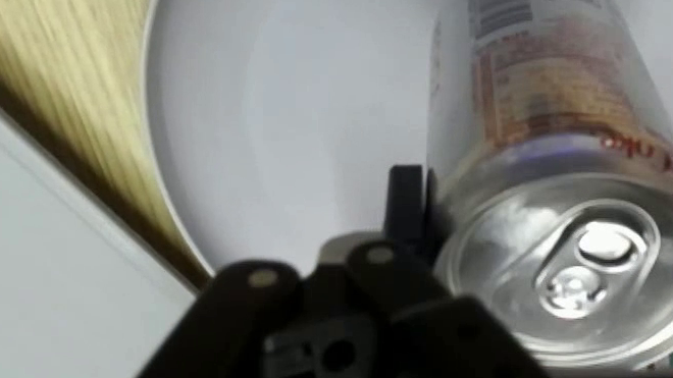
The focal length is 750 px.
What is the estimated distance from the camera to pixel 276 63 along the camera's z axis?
27.4 centimetres

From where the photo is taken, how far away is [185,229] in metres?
0.307

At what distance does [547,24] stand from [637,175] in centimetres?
5.2

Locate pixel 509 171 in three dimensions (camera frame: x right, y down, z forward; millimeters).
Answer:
(31, -3, 131)

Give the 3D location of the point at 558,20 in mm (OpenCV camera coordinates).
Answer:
(51, -38, 165)

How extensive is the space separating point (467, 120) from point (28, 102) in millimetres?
214

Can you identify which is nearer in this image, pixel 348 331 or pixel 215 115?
pixel 348 331

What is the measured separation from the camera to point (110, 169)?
31.7 centimetres

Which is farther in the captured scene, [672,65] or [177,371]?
[672,65]

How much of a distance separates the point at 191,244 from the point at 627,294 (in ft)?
0.675

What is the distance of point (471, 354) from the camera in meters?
0.093

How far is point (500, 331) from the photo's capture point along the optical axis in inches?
3.81

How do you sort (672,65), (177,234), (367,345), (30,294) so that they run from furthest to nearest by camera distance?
(30,294) > (177,234) > (672,65) > (367,345)

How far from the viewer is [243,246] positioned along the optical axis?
319 millimetres

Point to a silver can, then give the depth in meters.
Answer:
[552, 62], 0.151 meters

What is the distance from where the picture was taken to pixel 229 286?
0.118m

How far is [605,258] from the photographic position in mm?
134

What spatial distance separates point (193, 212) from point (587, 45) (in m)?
0.194
